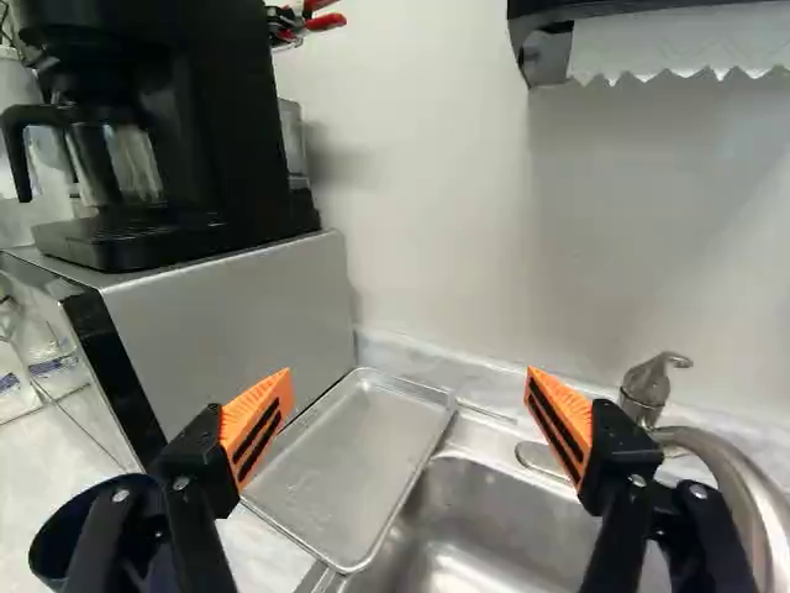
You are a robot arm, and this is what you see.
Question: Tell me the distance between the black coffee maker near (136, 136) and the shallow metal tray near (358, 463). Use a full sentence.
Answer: The distance separating the black coffee maker near (136, 136) and the shallow metal tray near (358, 463) is roughly 56.1 cm.

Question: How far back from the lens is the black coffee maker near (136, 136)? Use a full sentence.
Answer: Looking through the camera, the black coffee maker near (136, 136) is about 38.3 cm away.

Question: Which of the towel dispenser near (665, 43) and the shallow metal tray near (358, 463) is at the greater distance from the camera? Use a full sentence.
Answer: Of the towel dispenser near (665, 43) and the shallow metal tray near (358, 463), the camera is farther from the shallow metal tray.

